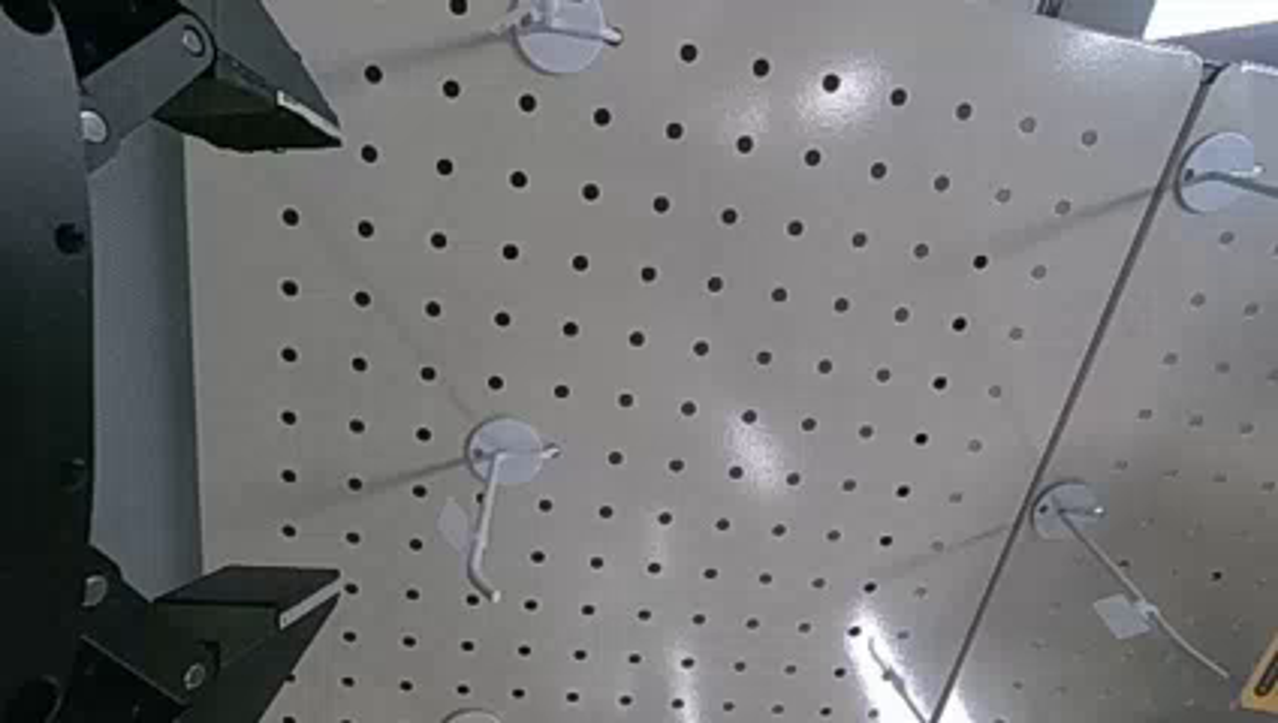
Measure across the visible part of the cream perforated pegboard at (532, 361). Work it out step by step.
Real span ≈ 39.5 cm
Opposite edges: (197, 361), (1077, 361)
Span in the image = 1077 − 197 = 880 px
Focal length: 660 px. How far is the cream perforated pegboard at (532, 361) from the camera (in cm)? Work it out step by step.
Distance = focal length × real span ÷ span in the image = 660 × 39.5 ÷ 880 = 29.6 cm
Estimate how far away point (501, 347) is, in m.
0.282
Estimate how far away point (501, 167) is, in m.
0.257
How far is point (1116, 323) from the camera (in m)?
0.304
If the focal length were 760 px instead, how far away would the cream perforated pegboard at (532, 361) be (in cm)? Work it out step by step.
Distance = focal length × real span ÷ span in the image = 760 × 39.5 ÷ 880 = 34.1 cm
